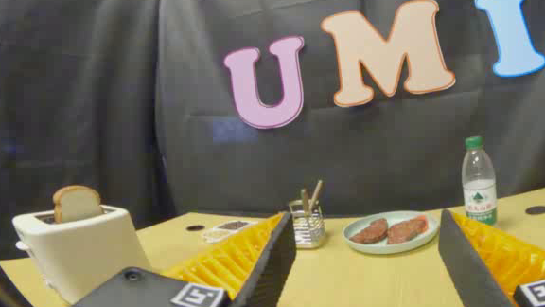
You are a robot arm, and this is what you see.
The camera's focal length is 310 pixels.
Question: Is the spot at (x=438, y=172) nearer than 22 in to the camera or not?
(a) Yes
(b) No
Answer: b

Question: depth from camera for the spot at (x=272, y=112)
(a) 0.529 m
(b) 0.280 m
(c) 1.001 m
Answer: c

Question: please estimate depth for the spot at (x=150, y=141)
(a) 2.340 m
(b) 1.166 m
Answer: b

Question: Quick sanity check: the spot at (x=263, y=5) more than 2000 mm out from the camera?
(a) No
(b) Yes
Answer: a

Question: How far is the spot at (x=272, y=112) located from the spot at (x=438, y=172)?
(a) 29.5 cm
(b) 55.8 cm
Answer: b

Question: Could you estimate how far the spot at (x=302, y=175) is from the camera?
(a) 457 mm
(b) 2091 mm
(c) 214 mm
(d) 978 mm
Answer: d

